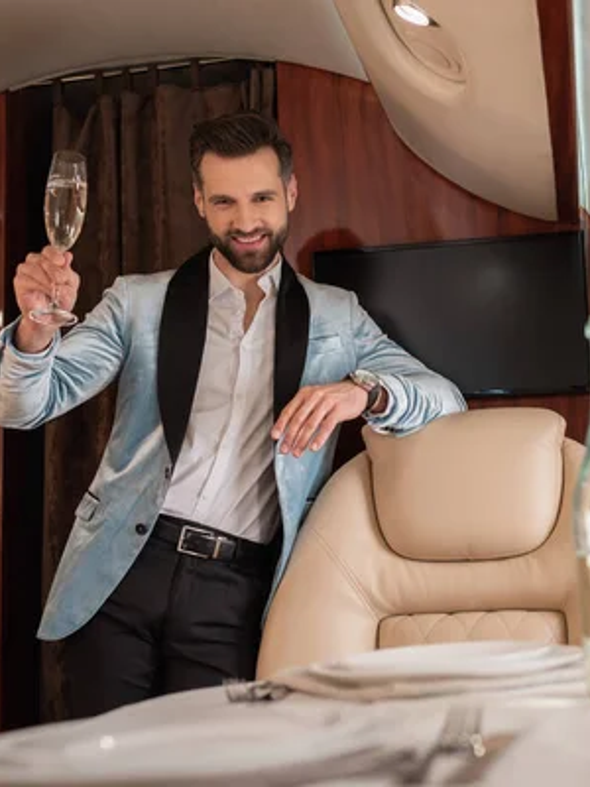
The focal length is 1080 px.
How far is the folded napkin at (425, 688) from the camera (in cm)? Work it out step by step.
Edges: (225, 694), (583, 683)
Real size ≈ 28.0 cm
Size in the image = √((583 - 225)² + (694 - 683)²) = 358 px
Depth = focal length · real size / size in the image = 1080 · 28.0 / 358 = 84.5 cm
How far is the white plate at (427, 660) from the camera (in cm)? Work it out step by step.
Edges: (309, 665), (581, 657)
Real size ≈ 22.4 cm
Size in the image = √((581 - 309)² + (665 - 657)²) = 272 px
Depth = focal length · real size / size in the image = 1080 · 22.4 / 272 = 88.9 cm
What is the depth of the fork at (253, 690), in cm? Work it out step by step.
Edges: (224, 692), (291, 690)
Real size ≈ 5.5 cm
Size in the image = √((291 - 224)² + (692 - 690)²) = 67 px
Depth = focal length · real size / size in the image = 1080 · 5.5 / 67 = 88.7 cm
